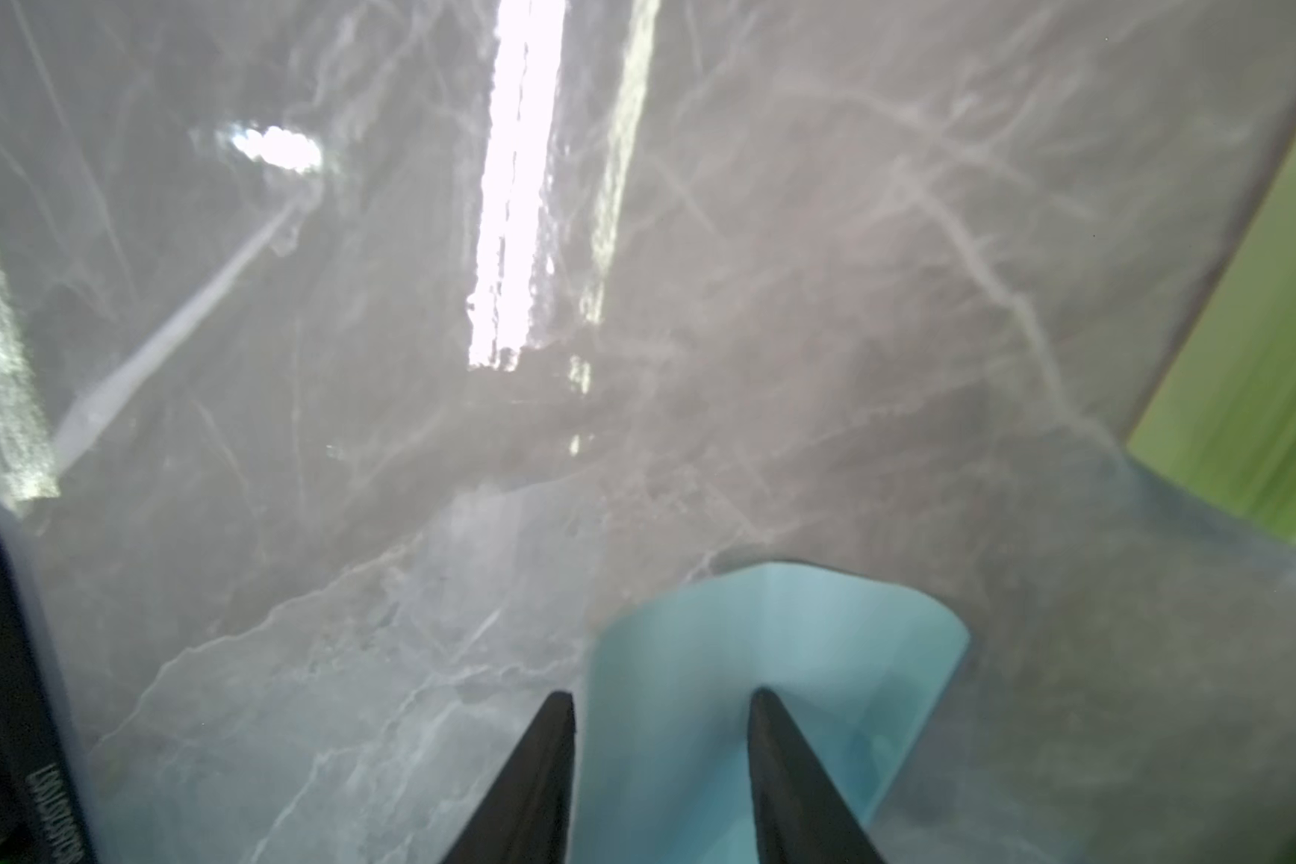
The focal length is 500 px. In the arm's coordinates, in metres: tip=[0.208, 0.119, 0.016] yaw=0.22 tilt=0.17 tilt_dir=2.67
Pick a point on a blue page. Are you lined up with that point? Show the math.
Blue page: pixel (777, 653)
Spot straight below the gripper: (671, 688)
Gap right in the picture: about 0.020 m
Gap up in the picture: about 0.012 m
Picture right, in the arm's axes = (cos(yaw), sin(yaw)) = (cos(0.22), sin(0.22)) = (0.976, 0.218)
Picture up, in the arm's axes = (-sin(yaw), cos(yaw)) = (-0.218, 0.976)
Move = gap right * picture right + gap up * picture up = 0.020 * (0.976, 0.218) + 0.012 * (-0.218, 0.976) = (0.017, 0.016) m
Goal = tip + move = (0.208, 0.119) + (0.017, 0.016) = (0.225, 0.135) m
Distance to move = sqrt(0.017^2 + 0.016^2) = 0.023 m
Lined up (within 0.02 m)? 0.023 >= 0.02, so no
